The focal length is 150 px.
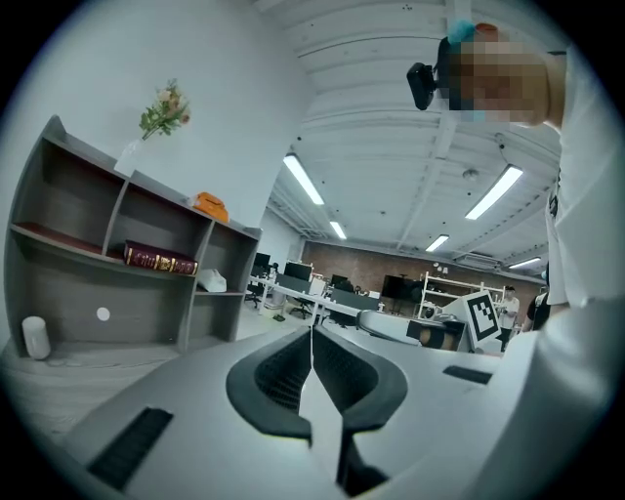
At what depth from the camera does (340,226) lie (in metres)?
4.341

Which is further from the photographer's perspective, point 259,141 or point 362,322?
point 259,141

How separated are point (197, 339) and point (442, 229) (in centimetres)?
467.3

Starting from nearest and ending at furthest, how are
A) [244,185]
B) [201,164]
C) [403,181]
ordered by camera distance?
1. [201,164]
2. [244,185]
3. [403,181]

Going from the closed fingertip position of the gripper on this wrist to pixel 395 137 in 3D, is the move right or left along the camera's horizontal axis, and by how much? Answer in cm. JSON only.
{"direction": "right", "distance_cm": 101.8}

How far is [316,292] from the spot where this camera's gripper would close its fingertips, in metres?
2.835

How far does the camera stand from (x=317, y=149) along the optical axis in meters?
1.990

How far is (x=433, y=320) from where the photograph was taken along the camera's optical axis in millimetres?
170

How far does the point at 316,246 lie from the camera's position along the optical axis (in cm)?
536.3

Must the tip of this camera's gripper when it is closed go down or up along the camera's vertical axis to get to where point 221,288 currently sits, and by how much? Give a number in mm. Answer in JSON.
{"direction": "down", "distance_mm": 110}

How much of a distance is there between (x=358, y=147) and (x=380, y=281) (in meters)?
4.185

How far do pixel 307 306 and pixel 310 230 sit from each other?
2458mm

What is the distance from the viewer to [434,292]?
3832 mm

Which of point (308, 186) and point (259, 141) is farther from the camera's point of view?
point (308, 186)

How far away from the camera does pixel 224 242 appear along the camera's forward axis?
26.47 inches

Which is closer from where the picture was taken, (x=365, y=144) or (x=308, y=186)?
(x=365, y=144)

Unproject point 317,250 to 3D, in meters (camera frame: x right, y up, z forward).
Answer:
(0.169, -0.016, 5.351)

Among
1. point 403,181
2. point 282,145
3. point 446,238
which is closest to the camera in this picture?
point 282,145

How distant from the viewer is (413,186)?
2.130 meters

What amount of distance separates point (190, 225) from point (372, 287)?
5.088 meters

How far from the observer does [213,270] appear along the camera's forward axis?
0.576 m

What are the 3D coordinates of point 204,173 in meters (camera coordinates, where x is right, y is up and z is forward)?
(-0.472, 0.334, 0.513)

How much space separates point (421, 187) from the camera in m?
2.061

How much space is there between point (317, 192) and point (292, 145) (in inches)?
34.54

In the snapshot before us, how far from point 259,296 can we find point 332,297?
6.976ft

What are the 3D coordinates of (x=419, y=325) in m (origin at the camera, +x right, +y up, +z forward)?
(0.127, -0.091, 0.143)

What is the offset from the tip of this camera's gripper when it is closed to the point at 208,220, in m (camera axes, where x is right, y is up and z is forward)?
(-0.405, 0.167, 0.376)
